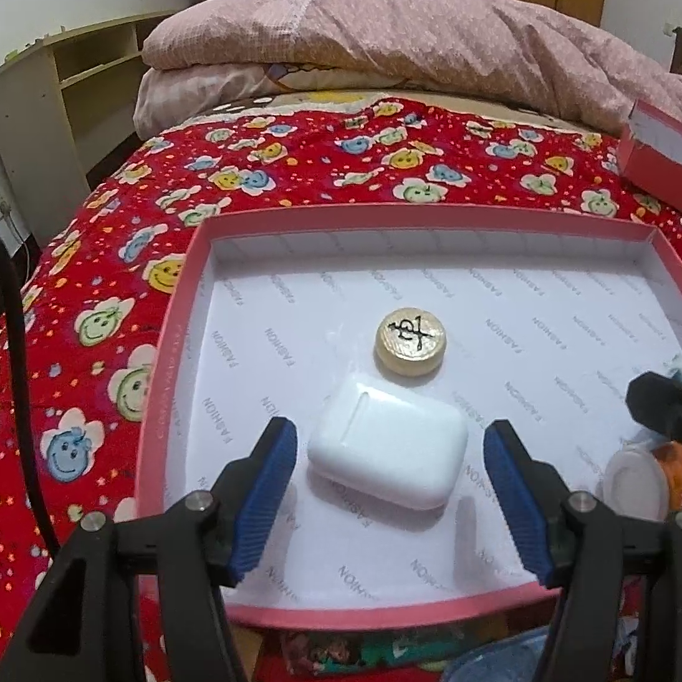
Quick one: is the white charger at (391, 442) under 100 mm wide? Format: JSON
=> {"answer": true}
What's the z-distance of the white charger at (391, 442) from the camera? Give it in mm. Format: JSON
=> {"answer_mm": 129}
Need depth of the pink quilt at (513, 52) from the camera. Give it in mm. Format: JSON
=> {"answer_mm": 513}
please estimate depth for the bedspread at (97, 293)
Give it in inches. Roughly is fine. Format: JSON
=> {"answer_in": 7}
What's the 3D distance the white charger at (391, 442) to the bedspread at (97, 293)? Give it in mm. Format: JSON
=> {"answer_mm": 198}
